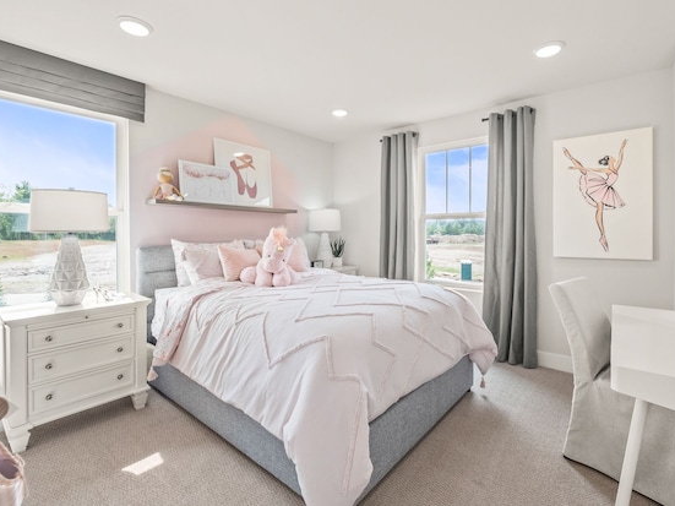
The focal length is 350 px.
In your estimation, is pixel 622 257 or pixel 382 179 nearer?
pixel 622 257

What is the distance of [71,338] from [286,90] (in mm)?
2473

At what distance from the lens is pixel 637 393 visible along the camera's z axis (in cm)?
114

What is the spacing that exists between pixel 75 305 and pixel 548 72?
148 inches

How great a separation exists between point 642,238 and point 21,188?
4.69 m

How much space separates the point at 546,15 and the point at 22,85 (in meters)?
3.44

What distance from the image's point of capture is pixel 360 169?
462 cm

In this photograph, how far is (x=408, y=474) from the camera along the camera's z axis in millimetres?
1745

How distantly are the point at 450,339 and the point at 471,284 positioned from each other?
1703 millimetres

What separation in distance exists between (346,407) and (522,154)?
2910 millimetres

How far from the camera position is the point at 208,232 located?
3583mm

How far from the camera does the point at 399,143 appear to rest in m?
4.07

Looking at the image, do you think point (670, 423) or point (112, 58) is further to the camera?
point (112, 58)

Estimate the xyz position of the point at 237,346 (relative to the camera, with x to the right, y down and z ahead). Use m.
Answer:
(-0.52, 0.48, 1.85)

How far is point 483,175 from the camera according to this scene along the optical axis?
3.63 metres

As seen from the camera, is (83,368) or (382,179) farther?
(382,179)

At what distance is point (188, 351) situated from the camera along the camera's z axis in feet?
7.15

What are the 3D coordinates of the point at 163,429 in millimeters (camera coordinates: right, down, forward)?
(-1054, 1076, 2197)

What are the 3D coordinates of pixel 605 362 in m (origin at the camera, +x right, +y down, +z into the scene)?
(1.49, 0.60, 1.87)

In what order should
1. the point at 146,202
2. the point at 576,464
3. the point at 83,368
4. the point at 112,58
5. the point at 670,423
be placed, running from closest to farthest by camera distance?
the point at 670,423 → the point at 576,464 → the point at 83,368 → the point at 112,58 → the point at 146,202

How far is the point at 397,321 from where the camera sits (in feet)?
6.09

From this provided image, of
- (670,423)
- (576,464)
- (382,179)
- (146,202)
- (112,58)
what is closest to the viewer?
(670,423)

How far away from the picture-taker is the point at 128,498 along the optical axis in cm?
164
